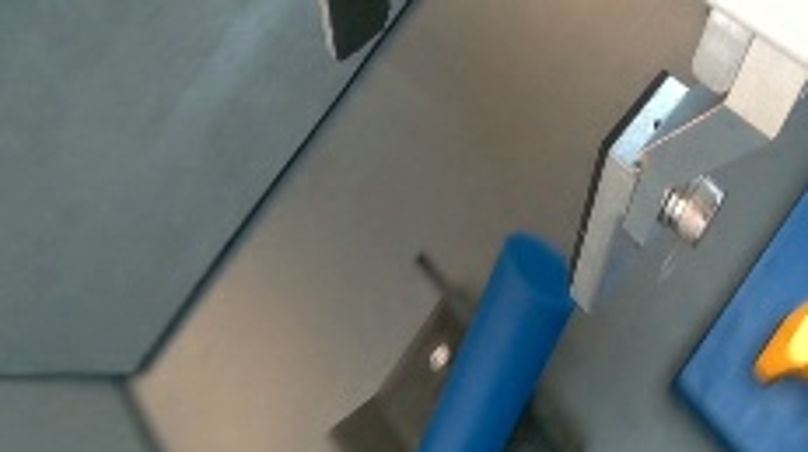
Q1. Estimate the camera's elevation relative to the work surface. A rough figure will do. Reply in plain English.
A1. It's 0.36 m up.

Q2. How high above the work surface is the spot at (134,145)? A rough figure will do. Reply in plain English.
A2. Its height is 0.06 m.

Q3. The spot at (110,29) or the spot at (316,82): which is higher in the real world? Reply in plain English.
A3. The spot at (110,29) is higher.

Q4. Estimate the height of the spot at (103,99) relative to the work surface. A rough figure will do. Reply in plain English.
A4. Its height is 0.09 m.

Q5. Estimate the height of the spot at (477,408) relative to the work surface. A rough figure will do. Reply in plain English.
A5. Its height is 0.09 m.

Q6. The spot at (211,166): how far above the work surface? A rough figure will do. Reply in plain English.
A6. It's 0.03 m up.

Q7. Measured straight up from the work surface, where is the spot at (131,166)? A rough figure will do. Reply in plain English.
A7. Its height is 0.06 m.

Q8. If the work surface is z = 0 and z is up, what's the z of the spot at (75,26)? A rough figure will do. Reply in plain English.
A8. It's 0.11 m up.

